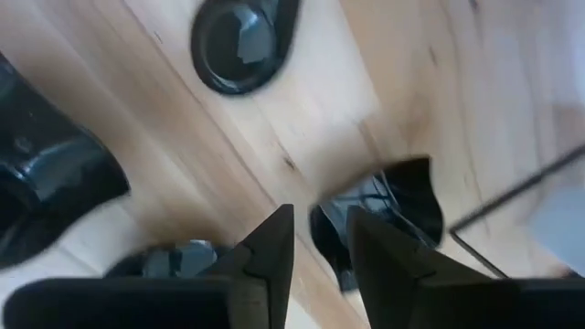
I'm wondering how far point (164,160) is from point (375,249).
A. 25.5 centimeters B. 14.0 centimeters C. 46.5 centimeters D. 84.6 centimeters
B. 14.0 centimeters
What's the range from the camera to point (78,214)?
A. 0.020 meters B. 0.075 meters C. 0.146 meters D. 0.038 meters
C. 0.146 meters
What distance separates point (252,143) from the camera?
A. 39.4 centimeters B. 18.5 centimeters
B. 18.5 centimeters
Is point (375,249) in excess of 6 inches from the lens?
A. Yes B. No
B. No
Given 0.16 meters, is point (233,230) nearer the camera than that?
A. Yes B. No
B. No
